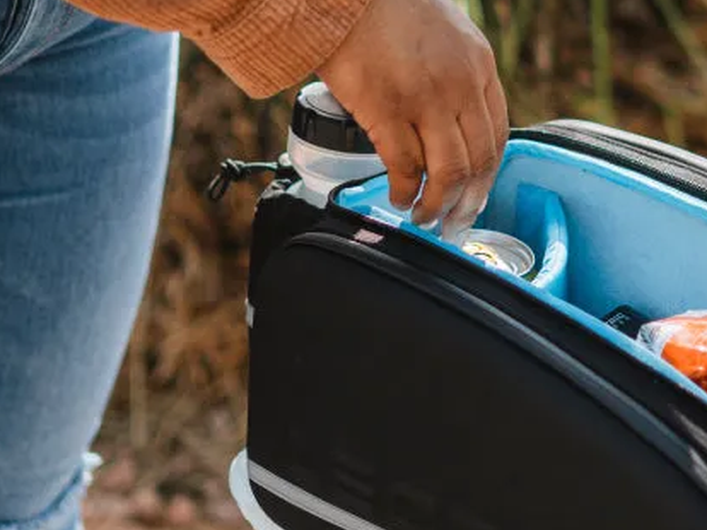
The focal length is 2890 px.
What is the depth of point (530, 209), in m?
1.656
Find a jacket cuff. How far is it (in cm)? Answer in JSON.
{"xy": [304, 0], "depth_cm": 139.2}
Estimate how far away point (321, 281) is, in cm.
150.9
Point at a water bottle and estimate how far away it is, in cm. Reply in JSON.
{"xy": [327, 146], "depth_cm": 157.3}
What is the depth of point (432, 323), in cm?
146.6
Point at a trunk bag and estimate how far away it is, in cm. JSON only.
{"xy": [581, 450], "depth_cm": 142.5}
